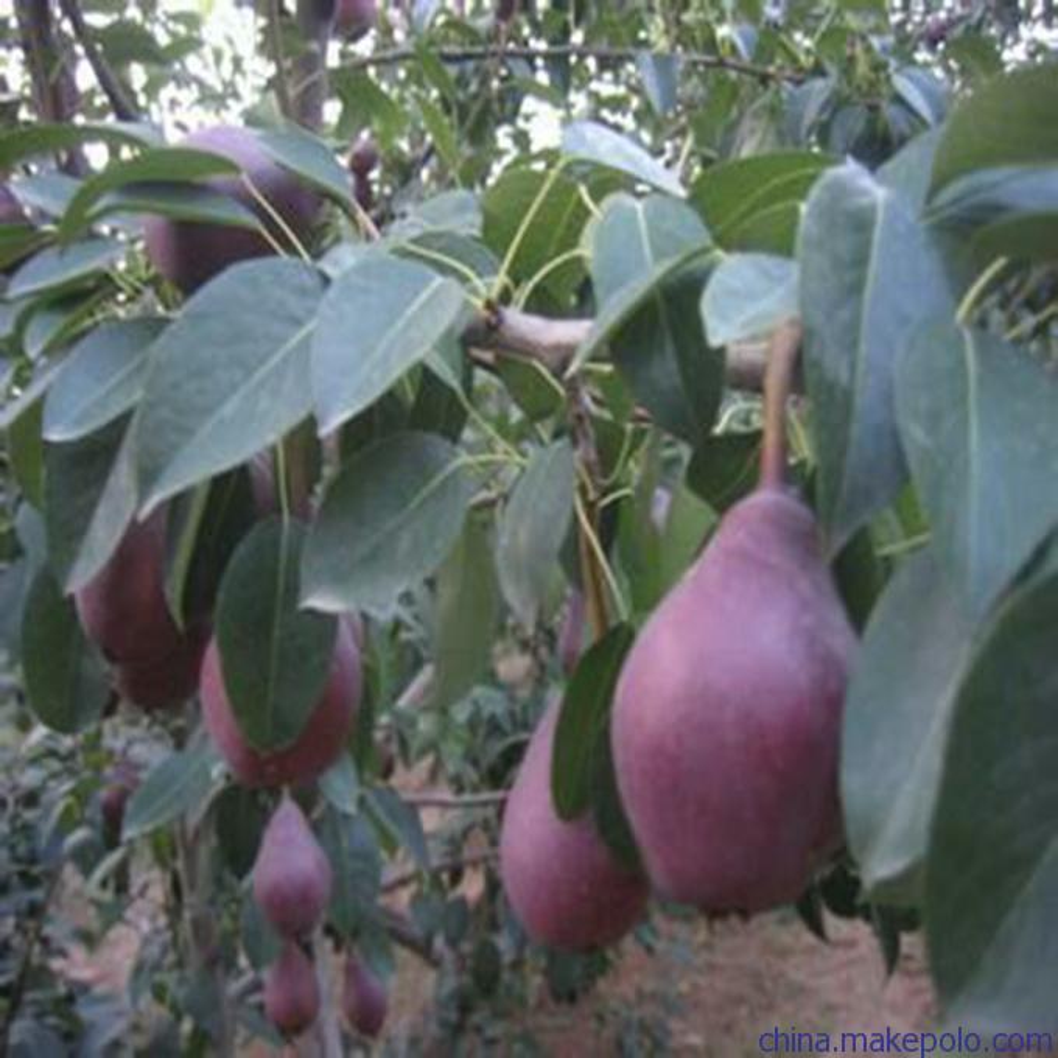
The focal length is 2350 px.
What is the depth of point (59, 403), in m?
0.70
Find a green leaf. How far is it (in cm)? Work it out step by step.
Location: (861, 336)
Edges: (836, 551), (867, 175)
Apparent span = √((867 − 836)² + (551 − 175)²) = 377 px
Physical span ≈ 8.7 cm
Depth = focal length × physical span / apparent span = 2350 × 8.7 / 377 = 54.2 cm
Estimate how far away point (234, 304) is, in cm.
65.6
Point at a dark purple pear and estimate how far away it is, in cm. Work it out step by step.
Location: (738, 704)
Edges: (714, 909), (789, 330)
Apparent span = √((789 − 714)² + (909 − 330)²) = 584 px
Physical span ≈ 13.6 cm
Depth = focal length × physical span / apparent span = 2350 × 13.6 / 584 = 54.7 cm
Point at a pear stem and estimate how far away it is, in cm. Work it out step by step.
Location: (777, 402)
Edges: (769, 487), (786, 324)
Apparent span = √((786 − 769)² + (487 − 324)²) = 164 px
Physical span ≈ 4.1 cm
Depth = focal length × physical span / apparent span = 2350 × 4.1 / 164 = 58.8 cm
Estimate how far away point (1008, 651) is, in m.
0.48
